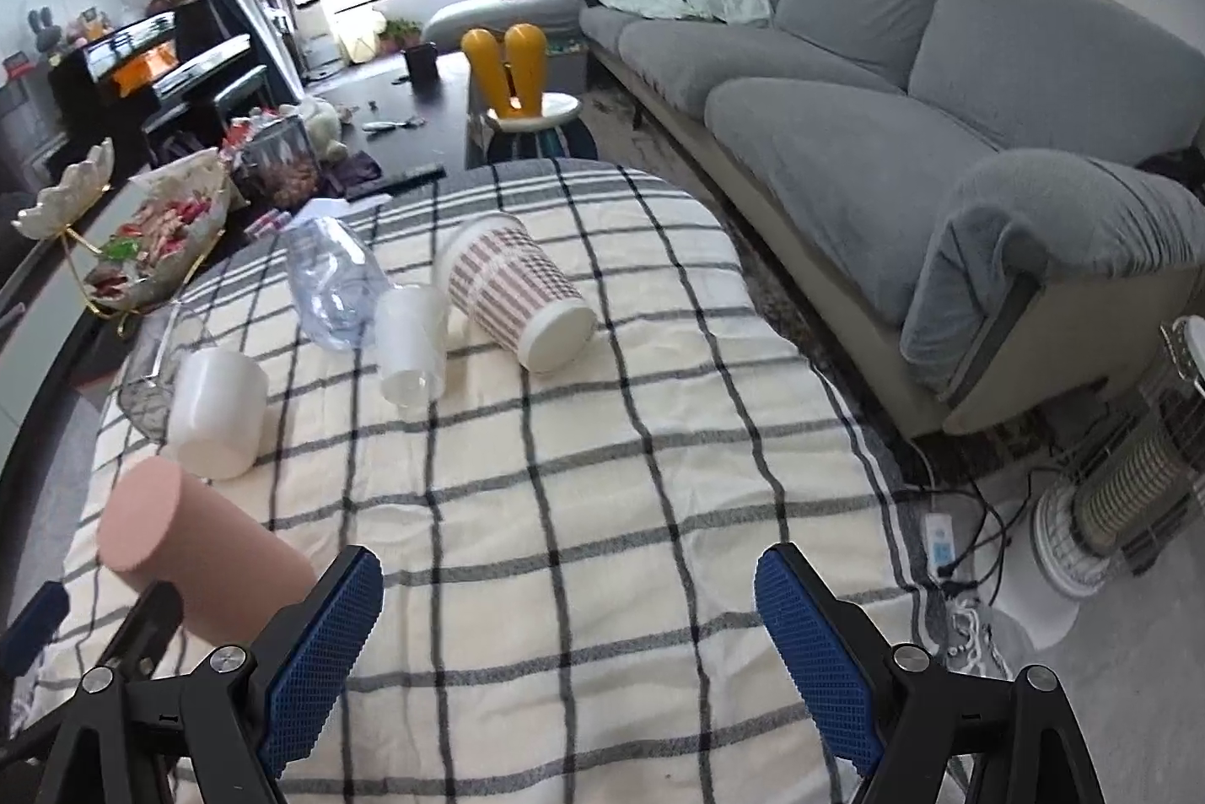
Which one is more in the foreground, the checked cloth or the white cup at (216,418)?
Answer:
It's the checked cloth.
Any idea how wide the patterned paper cup at (492,269) is?
Answer:
5.6 centimetres
